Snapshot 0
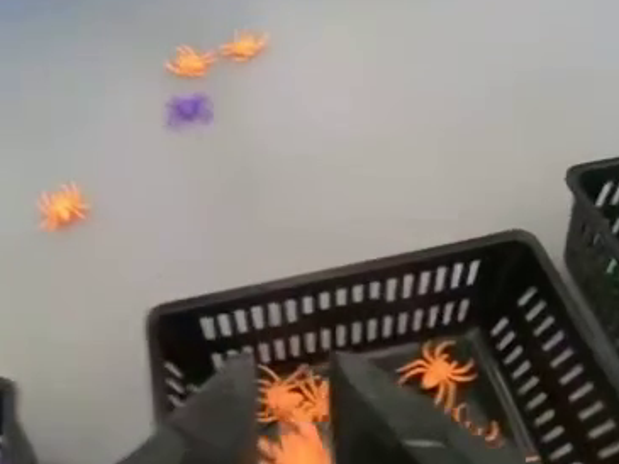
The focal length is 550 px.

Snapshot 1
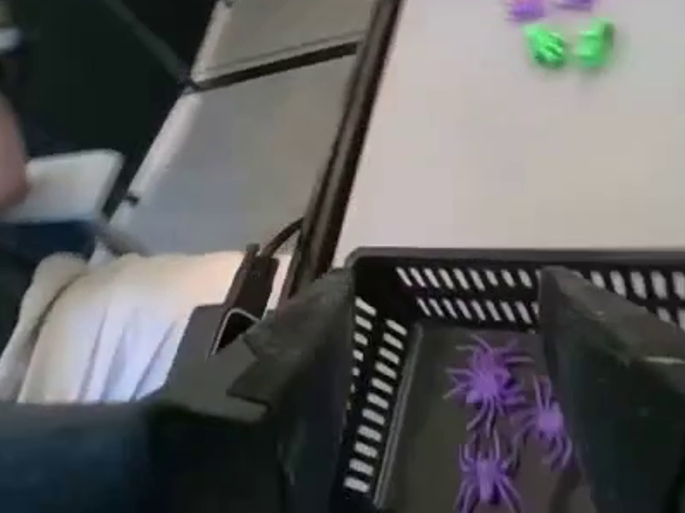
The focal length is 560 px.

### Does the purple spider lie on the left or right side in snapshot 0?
left

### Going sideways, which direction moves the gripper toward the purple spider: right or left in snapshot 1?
right

